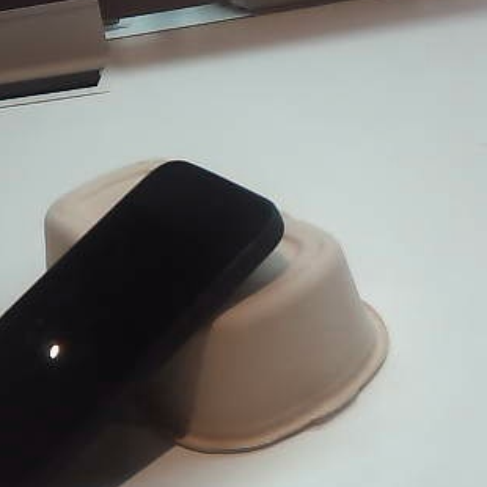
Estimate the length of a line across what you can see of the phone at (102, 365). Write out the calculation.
Physical span ≈ 8.1 cm
Endpoints: (29, 290), (171, 437)
Apparent span = √((171 − 29)² + (437 − 290)²) = 204 px
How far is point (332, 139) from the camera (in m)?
0.478
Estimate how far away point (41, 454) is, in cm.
24.3
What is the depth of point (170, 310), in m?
0.255
